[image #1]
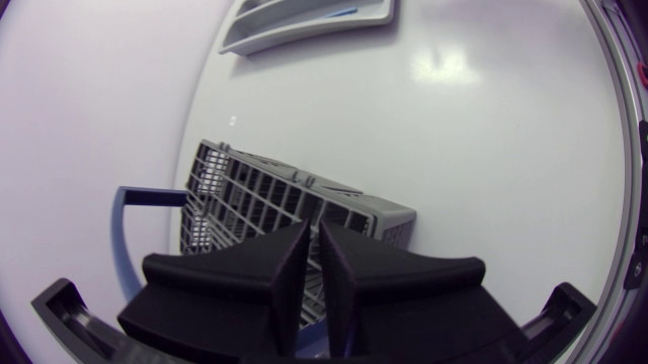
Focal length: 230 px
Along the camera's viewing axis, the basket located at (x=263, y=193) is 163 mm out.
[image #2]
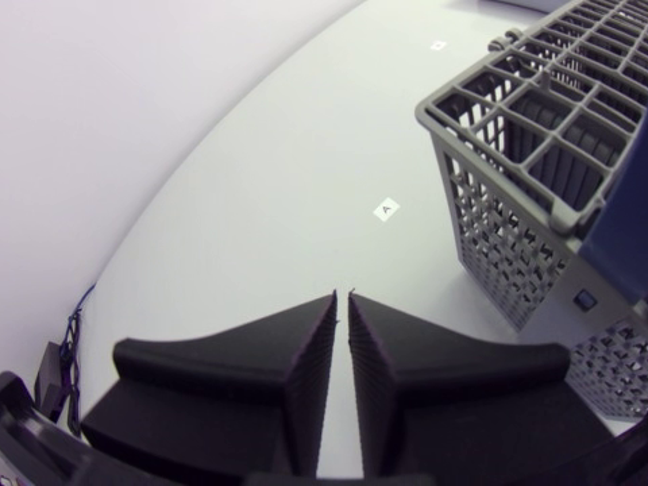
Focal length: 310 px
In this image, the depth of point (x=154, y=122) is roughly 417 mm.
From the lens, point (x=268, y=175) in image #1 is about 160 mm away.
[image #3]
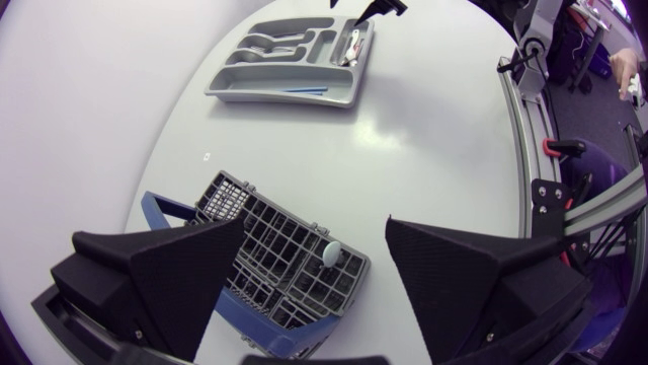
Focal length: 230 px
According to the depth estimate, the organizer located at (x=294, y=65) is 442 mm from the camera.
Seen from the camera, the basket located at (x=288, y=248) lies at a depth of 224 mm.
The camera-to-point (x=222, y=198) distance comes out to 269 mm.
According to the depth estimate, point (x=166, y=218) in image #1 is 557 mm from the camera.
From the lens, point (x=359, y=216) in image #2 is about 251 mm away.
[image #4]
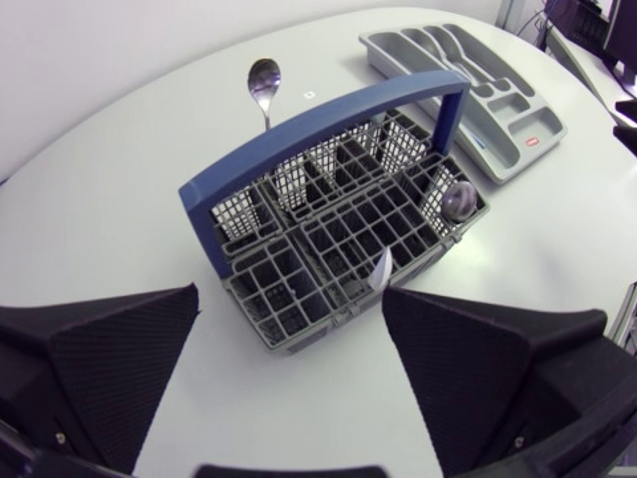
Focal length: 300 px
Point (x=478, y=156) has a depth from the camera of 367 mm.
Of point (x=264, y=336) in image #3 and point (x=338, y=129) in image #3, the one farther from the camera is point (x=338, y=129) in image #3.
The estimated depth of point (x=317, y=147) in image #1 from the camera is 288 mm.
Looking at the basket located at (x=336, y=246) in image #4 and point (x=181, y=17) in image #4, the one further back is point (x=181, y=17) in image #4.
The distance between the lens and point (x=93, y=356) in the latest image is 46 mm.
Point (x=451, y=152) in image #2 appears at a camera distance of 101 mm.
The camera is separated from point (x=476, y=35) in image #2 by 278 mm.
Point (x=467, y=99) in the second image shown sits 104 mm from the camera.
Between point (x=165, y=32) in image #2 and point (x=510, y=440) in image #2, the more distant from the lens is point (x=165, y=32) in image #2.
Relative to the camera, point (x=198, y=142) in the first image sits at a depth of 501 mm.
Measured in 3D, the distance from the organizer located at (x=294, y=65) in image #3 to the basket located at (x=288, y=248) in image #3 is 365 mm.
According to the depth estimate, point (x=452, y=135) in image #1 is 194 mm from the camera.
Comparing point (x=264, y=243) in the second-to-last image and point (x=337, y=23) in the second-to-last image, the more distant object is point (x=337, y=23) in the second-to-last image.
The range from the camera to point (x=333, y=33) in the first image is 305 mm.
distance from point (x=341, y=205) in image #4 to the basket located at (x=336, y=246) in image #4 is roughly 35 mm
